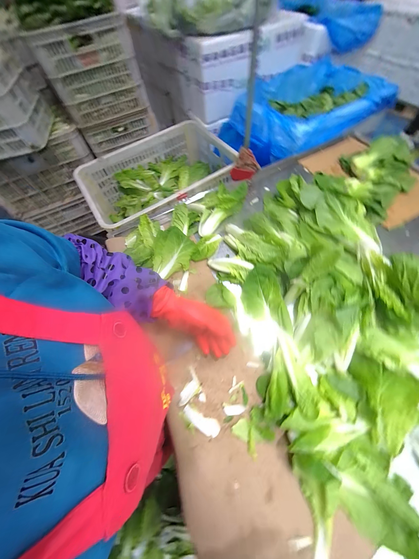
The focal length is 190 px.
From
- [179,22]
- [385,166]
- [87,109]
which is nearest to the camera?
[385,166]

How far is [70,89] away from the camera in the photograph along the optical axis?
0.814 m

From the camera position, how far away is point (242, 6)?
0.729m

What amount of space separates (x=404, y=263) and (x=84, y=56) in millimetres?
1271

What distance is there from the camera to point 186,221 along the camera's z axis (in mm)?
603

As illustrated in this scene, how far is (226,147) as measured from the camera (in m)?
0.833

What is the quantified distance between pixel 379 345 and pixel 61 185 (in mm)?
1534

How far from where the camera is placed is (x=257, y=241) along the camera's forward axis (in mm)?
528

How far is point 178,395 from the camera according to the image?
0.398m

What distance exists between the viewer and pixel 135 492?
17.6 centimetres

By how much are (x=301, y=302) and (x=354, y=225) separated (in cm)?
24.4

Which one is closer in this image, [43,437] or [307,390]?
[43,437]

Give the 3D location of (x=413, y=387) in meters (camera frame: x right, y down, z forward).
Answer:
(0.368, 0.196, 0.340)

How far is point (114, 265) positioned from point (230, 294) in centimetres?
28.5

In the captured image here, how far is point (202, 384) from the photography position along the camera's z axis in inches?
16.42

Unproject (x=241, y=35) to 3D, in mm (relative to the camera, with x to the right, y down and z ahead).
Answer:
(138, -1049, 810)

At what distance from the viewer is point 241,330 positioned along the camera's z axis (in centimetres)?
47.1

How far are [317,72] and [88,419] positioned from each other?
5.145 ft

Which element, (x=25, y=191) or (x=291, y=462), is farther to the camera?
(x=25, y=191)

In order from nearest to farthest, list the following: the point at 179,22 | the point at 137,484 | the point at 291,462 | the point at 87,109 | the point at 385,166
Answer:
1. the point at 137,484
2. the point at 291,462
3. the point at 385,166
4. the point at 179,22
5. the point at 87,109

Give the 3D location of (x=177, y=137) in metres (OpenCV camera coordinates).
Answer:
(-0.152, -0.681, 0.905)

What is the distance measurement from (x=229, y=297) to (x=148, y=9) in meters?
1.196

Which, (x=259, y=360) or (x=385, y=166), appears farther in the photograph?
(x=385, y=166)
